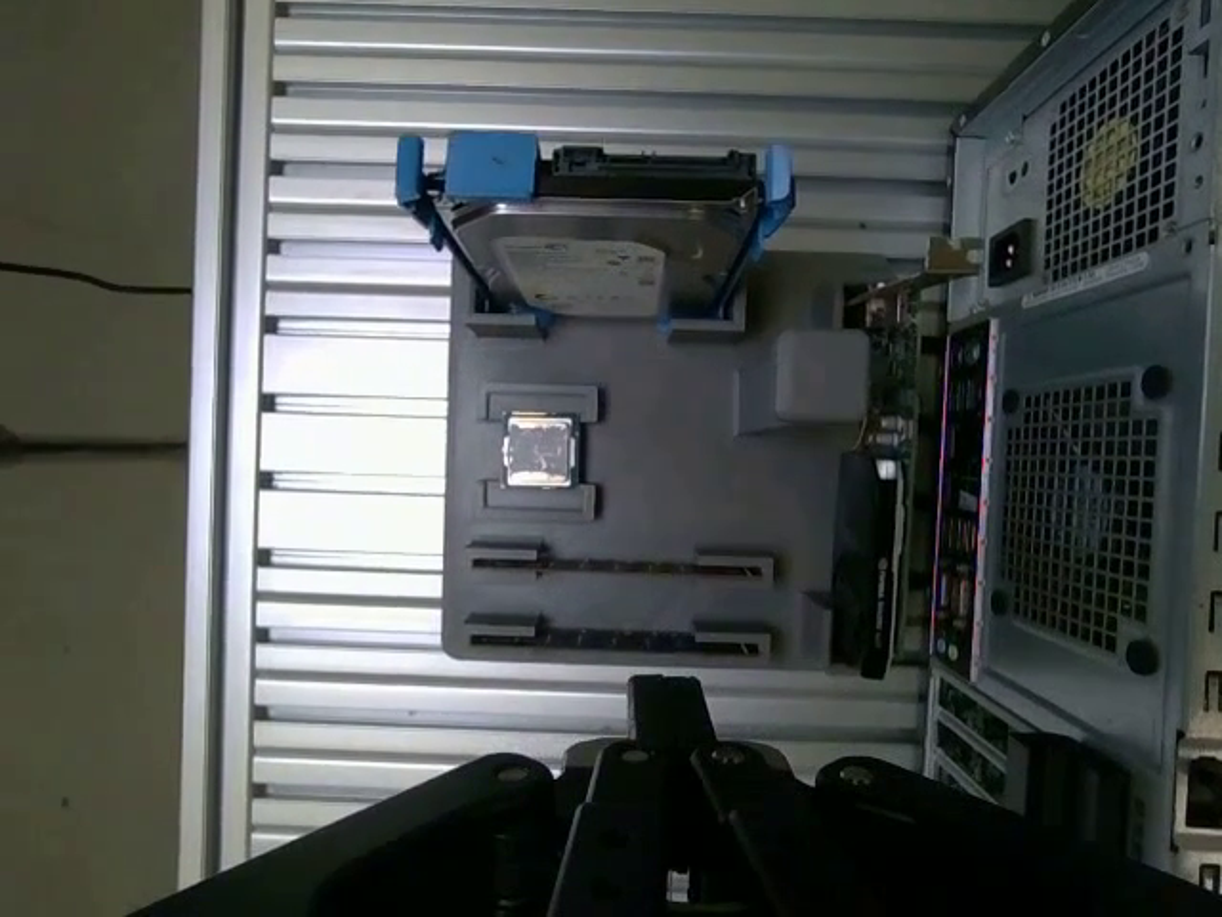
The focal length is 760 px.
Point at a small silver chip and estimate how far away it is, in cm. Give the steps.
Position in the image: (541, 440)
Edges: (540, 413), (540, 488)
Size in the image = 488 − 413 = 75 px
Actual size ≈ 3.5 cm
Distance from the camera = focal length × actual size / size in the image = 760 × 3.5 / 75 = 35.5 cm
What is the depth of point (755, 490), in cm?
36.9
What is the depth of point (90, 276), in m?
1.165
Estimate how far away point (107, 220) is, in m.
1.164
